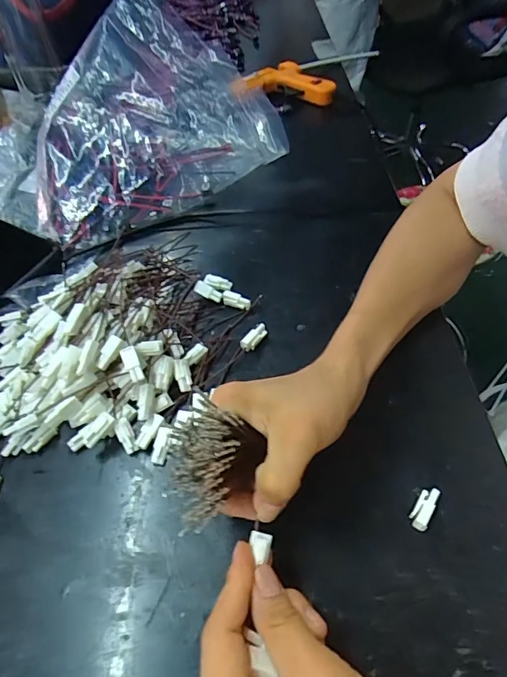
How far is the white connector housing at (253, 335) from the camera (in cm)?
35.5
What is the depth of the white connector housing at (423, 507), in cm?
26.6
